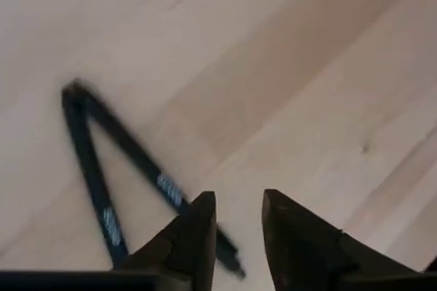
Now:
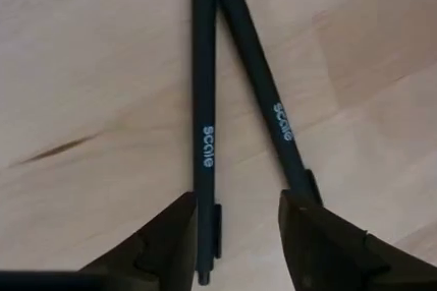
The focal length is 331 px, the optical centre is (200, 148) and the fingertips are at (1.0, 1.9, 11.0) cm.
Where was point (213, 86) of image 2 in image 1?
[100, 176]
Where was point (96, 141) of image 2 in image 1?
[13, 250]
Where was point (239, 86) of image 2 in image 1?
[125, 168]
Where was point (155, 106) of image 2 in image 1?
[59, 204]
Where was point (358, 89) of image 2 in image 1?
[230, 139]
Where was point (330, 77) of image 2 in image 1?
[203, 137]
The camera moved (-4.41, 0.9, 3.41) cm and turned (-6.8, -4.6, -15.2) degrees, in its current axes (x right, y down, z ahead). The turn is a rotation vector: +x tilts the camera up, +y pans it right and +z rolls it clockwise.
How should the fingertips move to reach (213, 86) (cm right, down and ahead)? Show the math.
Match in image 1: (100, 176)
Lens distortion: small
Without the rotation = (100, 176) rotated by (6.8, 4.6, 15.2) degrees = (129, 114)
Parallax in x = 129 − 213 = -84 px
Pixels from centre = 129 − 200 = -71 px
Depth = (focal length × move right − pixels from centre × move ahead) ÷ parallax = (331 × (-4.41) − (-71) × 3.41) ÷ (-84) = (-1459.71 − (-242.11)) ÷ (-84) = -1217.6 ÷ (-84) = 14.5 cm
Right of the camera = (x − centre x) × depth ÷ focal length = (213 − 200) × 14.5 ÷ 331 = 0.6 cm
Down from the camera = (y − centre y) × depth ÷ focal length = (86 − 148) × 14.5 ÷ 331 = -2.7 cm
From the fingertips = (right, down, depth) − fingertips = (0.6, -2.7, 14.5) − (1.0, 1.9, 11.0) = (-0.4, -4.6, 3.5) cm
Between the fingers? no
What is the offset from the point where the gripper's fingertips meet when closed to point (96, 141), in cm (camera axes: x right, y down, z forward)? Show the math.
Match in image 1: (13, 250)
Lens distortion: small
Without the rotation = (13, 250) rotated by (6.8, 4.6, 15.2) degrees = (36, 160)
Parallax in x = 36 − 96 = -60 px
Pixels from centre = 36 − 200 = -164 px
Depth = (focal length × move right − pixels from centre × move ahead) ÷ parallax = (331 × (-4.41) − (-164) × 3.41) ÷ (-60) = (-1459.71 − (-559.24)) ÷ (-60) = -900.47 ÷ (-60) = 15.0 cm
Right of the camera = (x − centre x) × depth ÷ focal length = (96 − 200) × 15.0 ÷ 331 = -4.7 cm
Down from the camera = (y − centre y) × depth ÷ focal length = (141 − 148) × 15.0 ÷ 331 = -0.3 cm
From the fingertips = (right, down, depth) − fingertips = (-4.7, -0.3, 15.0) − (1.0, 1.9, 11.0) = (-5.7, -2.2, 4.0) cm
Between the fingers? no
